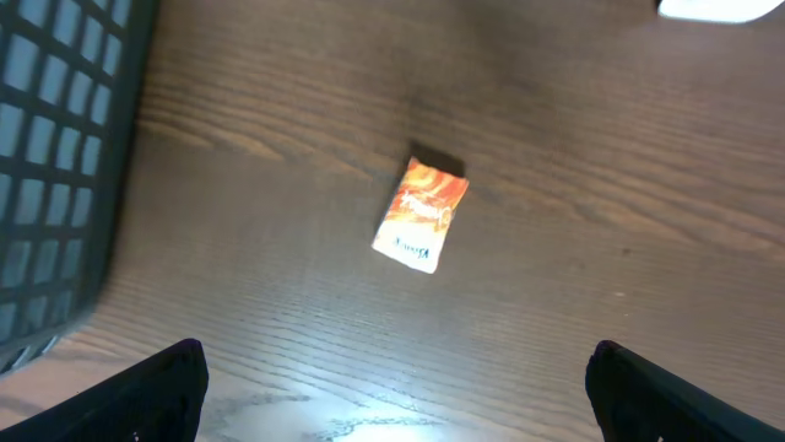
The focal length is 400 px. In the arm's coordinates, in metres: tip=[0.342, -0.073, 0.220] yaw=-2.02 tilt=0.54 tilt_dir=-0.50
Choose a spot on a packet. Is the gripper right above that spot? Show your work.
Packet: pixel (429, 194)
Spot straight below the gripper: (385, 286)
Offset right in the picture ≈ 0.031 m
Offset up in the picture ≈ 0.069 m
Picture right, in the arm's axes = (cos(yaw), sin(yaw)) = (cos(-2.02), sin(-2.02)) = (-0.434, -0.901)
Picture up, in the arm's axes = (-sin(yaw), cos(yaw)) = (0.901, -0.434)
Move = offset right × picture right + offset up × picture up = 0.031 × (-0.434, -0.901) + 0.069 × (0.901, -0.434) = (0.049, -0.058) m
Target = tip + move = (0.342, -0.073) + (0.049, -0.058) = (0.391, -0.131) m
Length of the move = √(0.049² + (-0.058)²) = 0.076 m
Lined up (within 0.02 m)? 0.076 ≥ 0.02, so no
